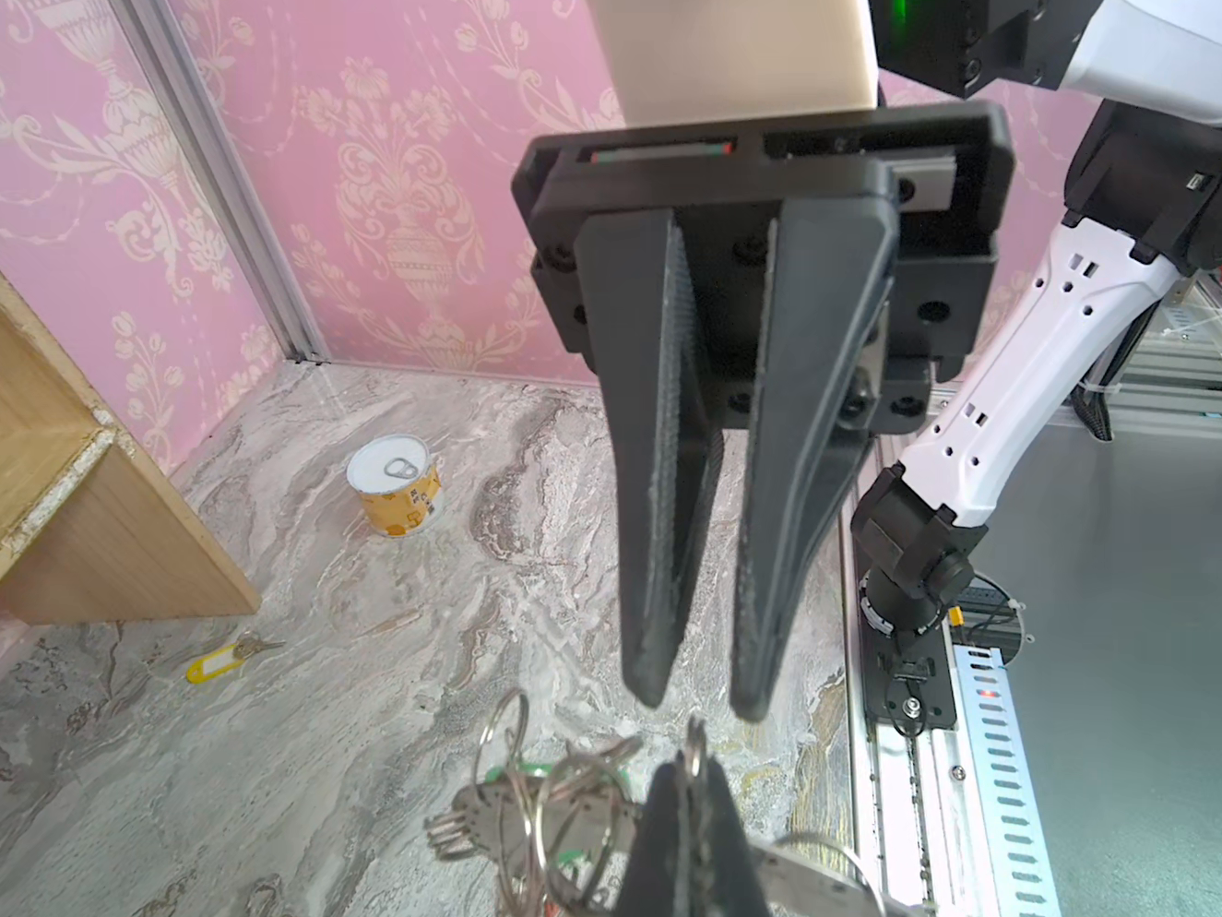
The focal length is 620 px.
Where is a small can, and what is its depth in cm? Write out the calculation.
Pixel: (395, 472)
Endpoints: (375, 440), (422, 526)
Size in pixels = sqrt((422 - 375)^2 + (526 - 440)^2) = 98 px
Actual size ≈ 9.2 cm
Distance from the camera = focal length * actual size / size in pixels = 620 * 9.2 / 98 = 58.2 cm
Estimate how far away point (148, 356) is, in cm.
66.1
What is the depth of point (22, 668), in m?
0.53
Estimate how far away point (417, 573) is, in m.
0.59
